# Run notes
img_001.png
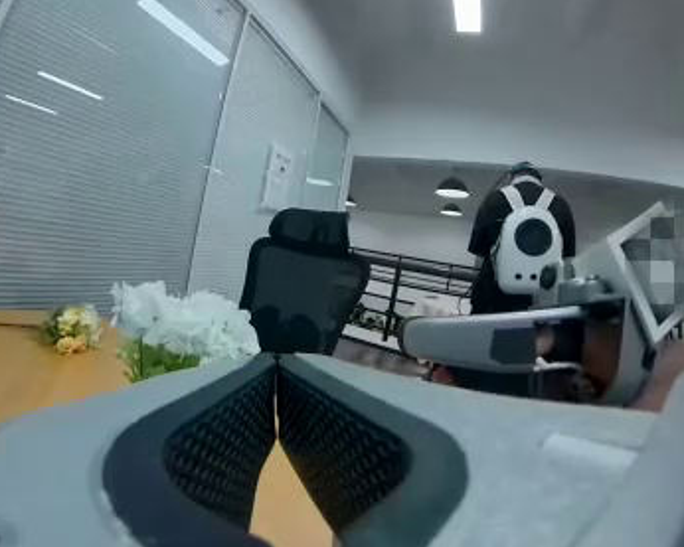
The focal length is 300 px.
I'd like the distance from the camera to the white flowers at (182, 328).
About 0.24 metres.
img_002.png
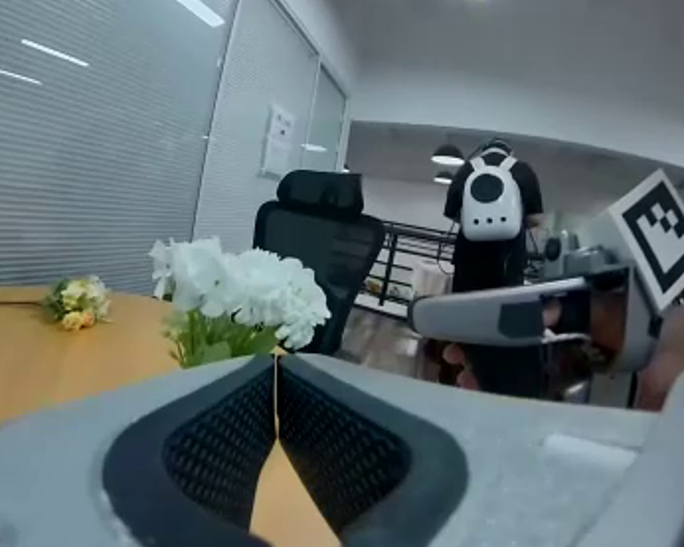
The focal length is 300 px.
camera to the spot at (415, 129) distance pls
About 3.18 metres.
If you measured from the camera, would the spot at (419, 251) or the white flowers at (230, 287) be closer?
The white flowers at (230, 287).
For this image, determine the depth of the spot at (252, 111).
About 1.51 metres.
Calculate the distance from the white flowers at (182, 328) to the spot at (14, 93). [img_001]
About 1.03 metres.
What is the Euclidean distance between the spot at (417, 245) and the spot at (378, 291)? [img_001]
About 1.10 metres.
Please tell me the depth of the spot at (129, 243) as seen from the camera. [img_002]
About 1.01 metres.
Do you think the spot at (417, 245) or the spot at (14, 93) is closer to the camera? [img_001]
The spot at (14, 93).
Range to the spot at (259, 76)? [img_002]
About 1.47 metres.
